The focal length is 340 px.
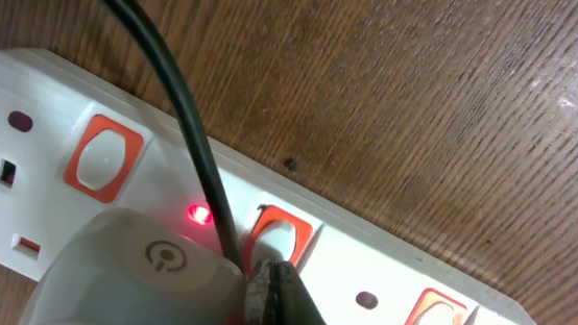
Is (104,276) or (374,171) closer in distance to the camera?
(104,276)

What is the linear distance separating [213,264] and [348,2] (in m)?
0.081

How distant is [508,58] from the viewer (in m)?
0.099

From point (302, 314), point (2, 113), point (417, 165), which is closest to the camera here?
point (302, 314)

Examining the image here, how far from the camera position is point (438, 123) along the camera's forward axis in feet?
0.353

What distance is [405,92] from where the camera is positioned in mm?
105

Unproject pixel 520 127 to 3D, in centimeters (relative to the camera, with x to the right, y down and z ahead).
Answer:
(7.1, -1.1, 10.6)

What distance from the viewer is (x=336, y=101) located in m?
0.108

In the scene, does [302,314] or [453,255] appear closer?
[302,314]

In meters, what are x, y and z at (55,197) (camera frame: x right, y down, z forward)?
(-0.068, 0.010, 0.095)

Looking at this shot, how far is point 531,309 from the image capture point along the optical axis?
0.129 metres

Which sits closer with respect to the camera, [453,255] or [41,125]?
[41,125]

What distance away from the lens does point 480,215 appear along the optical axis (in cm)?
11.7

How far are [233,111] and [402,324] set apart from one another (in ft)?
0.277

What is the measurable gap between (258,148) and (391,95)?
4.6 cm

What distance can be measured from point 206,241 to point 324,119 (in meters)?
0.053

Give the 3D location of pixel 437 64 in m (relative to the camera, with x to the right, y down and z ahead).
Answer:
(0.044, -0.029, 0.101)

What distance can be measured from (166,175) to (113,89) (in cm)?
3.4

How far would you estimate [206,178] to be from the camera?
83 millimetres

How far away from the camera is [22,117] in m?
0.089

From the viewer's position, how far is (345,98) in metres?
0.107

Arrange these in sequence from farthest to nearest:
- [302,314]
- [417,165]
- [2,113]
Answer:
[417,165] > [2,113] > [302,314]

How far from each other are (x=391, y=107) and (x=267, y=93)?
0.040 metres
